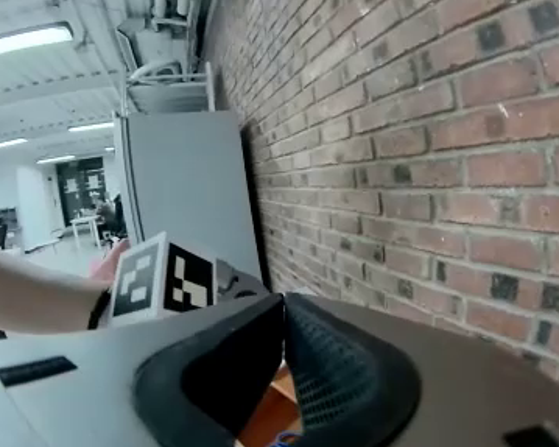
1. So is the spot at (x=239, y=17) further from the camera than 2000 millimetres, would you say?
no
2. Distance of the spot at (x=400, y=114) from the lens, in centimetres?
36.3
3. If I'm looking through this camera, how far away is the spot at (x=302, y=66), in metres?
0.578
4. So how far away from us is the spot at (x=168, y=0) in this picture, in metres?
1.284
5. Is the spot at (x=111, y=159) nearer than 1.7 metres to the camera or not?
no
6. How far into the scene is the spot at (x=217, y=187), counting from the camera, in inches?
40.8
